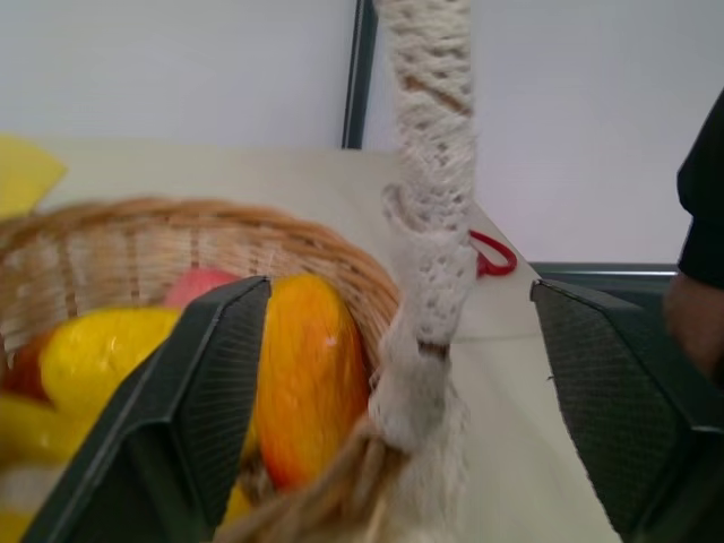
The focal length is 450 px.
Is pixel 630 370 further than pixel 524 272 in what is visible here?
No

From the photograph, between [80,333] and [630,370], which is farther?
[80,333]

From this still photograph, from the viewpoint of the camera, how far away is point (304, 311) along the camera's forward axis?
186 mm

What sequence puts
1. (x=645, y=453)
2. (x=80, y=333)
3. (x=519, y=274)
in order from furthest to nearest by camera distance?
(x=519, y=274)
(x=80, y=333)
(x=645, y=453)

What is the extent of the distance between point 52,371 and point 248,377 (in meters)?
0.136

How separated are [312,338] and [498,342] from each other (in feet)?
0.604

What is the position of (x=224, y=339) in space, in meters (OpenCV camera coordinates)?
(-0.021, 0.011, 0.073)

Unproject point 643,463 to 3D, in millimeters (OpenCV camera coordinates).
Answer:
(42, 28, 64)

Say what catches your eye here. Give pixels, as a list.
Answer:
- handle [436,283]

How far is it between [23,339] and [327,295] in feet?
0.484

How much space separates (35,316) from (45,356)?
48 millimetres

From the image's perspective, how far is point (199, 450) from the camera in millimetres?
63

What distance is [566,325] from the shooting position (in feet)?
0.287

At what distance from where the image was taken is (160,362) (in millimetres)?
65

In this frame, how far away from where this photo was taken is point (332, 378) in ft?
0.567

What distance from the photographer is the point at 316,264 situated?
0.734ft

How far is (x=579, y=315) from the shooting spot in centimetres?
8.2

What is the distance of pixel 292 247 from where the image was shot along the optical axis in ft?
0.758
